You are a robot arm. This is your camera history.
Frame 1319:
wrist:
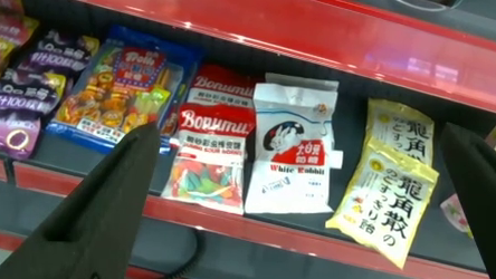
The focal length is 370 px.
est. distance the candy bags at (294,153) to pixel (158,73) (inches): 11
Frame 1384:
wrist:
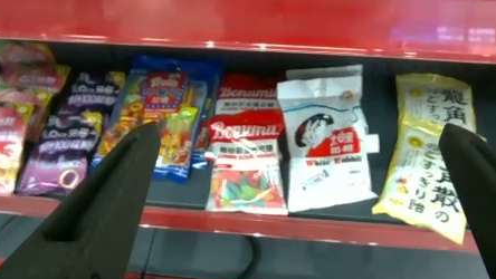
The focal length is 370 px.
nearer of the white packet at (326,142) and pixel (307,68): white packet at (326,142)
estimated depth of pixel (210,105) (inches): 26
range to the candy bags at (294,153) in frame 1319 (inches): 23
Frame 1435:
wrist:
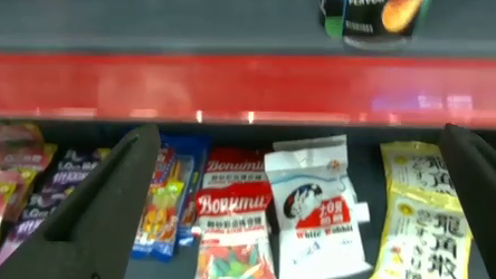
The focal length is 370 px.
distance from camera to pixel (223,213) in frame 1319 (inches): 23
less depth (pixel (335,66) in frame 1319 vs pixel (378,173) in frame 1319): pixel (335,66) in frame 1319
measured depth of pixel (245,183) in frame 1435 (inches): 25
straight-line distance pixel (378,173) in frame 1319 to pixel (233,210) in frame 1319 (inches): 10
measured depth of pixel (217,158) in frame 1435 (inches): 28
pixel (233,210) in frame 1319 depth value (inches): 23
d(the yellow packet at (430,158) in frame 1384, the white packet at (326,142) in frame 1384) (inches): 7
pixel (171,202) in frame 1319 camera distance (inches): 23
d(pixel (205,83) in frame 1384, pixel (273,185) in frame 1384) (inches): 9
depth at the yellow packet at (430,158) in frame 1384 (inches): 23
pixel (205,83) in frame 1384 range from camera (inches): 27
